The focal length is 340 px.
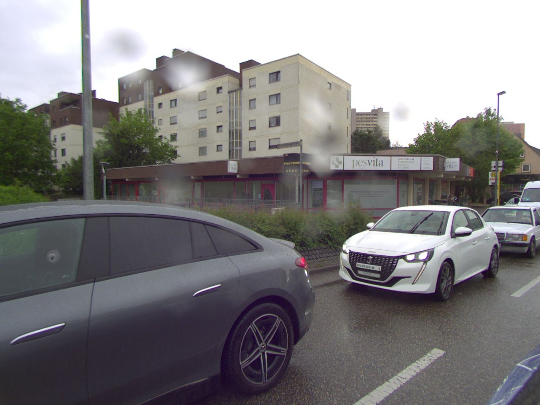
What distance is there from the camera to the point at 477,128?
1624 inches

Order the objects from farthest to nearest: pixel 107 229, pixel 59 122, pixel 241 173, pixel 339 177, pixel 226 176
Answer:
pixel 59 122 → pixel 226 176 → pixel 241 173 → pixel 339 177 → pixel 107 229

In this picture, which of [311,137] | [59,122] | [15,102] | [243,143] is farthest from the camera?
[59,122]

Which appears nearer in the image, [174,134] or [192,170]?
[192,170]

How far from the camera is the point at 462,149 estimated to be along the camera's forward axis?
139ft

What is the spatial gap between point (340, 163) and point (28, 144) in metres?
33.5

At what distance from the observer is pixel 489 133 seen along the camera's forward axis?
41564 mm

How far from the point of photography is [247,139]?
45316 mm

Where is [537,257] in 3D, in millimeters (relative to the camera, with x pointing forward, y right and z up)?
(9179, 7111, -1404)

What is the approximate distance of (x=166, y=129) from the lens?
55.9 meters

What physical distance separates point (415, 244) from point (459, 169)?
2568 cm

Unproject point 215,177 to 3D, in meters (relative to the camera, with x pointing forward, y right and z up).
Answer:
(27.60, -4.50, 1.99)

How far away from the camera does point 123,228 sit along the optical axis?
234 centimetres

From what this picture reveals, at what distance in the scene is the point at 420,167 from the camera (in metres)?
21.1

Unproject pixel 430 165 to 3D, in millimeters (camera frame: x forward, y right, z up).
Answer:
(21161, 9952, 2208)

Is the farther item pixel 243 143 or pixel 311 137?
pixel 243 143

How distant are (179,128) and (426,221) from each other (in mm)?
51455

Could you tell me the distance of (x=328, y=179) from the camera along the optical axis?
21832 mm

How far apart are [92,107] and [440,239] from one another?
6.20 metres

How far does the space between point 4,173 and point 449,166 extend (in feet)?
143

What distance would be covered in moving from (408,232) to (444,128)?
42.1m

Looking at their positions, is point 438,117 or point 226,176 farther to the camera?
point 438,117

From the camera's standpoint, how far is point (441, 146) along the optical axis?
41999 millimetres
